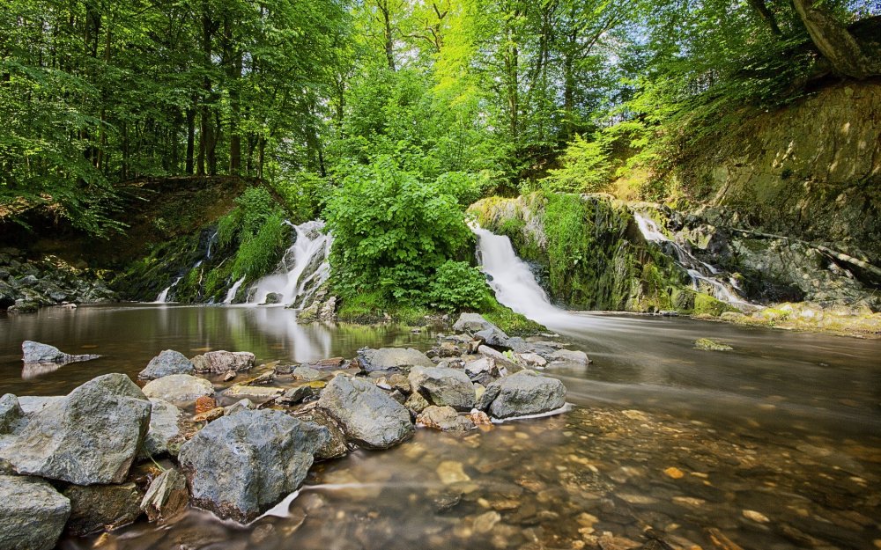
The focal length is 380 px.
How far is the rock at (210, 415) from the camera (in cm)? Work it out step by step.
Edges: (192, 420), (224, 409)
True size ≈ 24.0 cm
Apparent size = √((224 - 192)² + (420 - 409)²) = 34 px
Distance = focal length · true size / apparent size = 380 · 24.0 / 34 = 268.2 cm
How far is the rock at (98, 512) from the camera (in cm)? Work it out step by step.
Edges: (69, 515), (141, 512)
True size ≈ 32.2 cm
Apparent size = √((141 - 69)² + (515 - 512)²) = 72 px
Distance = focal length · true size / apparent size = 380 · 32.2 / 72 = 169.9 cm
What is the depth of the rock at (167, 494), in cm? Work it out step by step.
Edges: (164, 470), (164, 519)
True size ≈ 23.3 cm
Apparent size = 519 - 470 = 49 px
Distance = focal length · true size / apparent size = 380 · 23.3 / 49 = 180.7 cm
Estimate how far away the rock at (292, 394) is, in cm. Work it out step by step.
Edges: (277, 402), (312, 388)
True size ≈ 30.4 cm
Apparent size = √((312 - 277)² + (402 - 388)²) = 38 px
Distance = focal length · true size / apparent size = 380 · 30.4 / 38 = 304.0 cm
